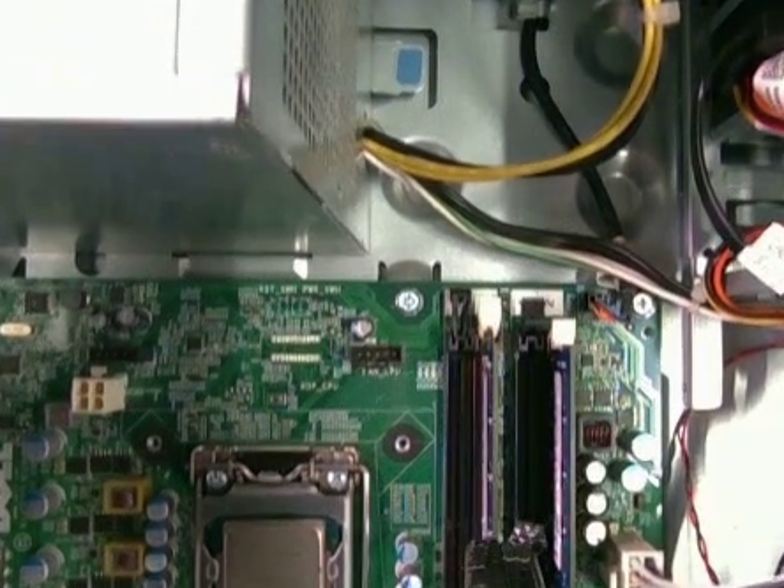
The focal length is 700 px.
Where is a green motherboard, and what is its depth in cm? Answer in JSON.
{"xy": [168, 475], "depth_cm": 21.0}
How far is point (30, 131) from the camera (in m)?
0.080
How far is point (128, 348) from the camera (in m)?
0.211
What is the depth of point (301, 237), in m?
0.179
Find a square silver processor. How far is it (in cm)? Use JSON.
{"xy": [274, 558], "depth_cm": 20.5}
